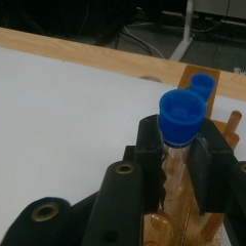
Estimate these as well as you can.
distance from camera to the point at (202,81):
5.5 inches
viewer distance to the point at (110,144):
10.7 inches
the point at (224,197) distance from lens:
2.7 inches
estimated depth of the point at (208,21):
73.4 inches
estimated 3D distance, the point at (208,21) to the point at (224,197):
84.3 inches
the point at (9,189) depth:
9.6 inches
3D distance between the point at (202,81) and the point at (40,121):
9.2 inches
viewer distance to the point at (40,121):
12.2 inches
